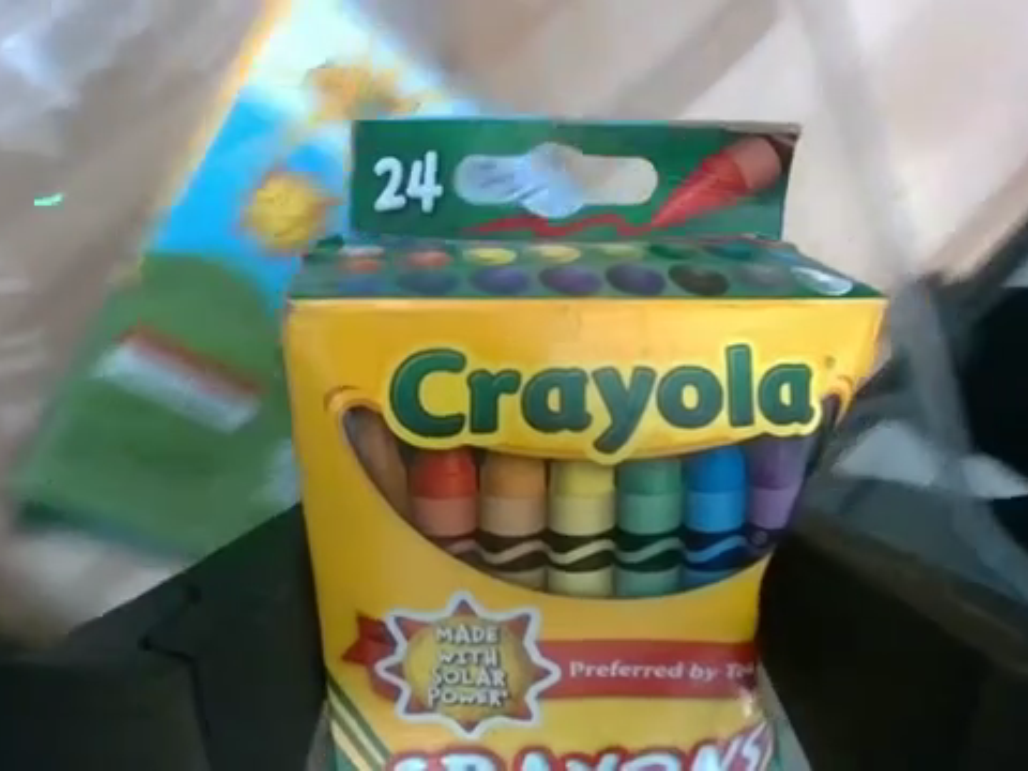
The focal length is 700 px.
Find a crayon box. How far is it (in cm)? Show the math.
Position in the image: (581, 360)
Edge pixels: (296, 445), (814, 445)
Apparent span = 814 - 296 = 518 px
Physical span ≈ 5.9 cm
Distance = focal length × physical span / apparent span = 700 × 5.9 / 518 = 8.0 cm
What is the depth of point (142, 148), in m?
0.14
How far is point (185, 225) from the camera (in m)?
0.14
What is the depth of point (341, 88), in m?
0.14
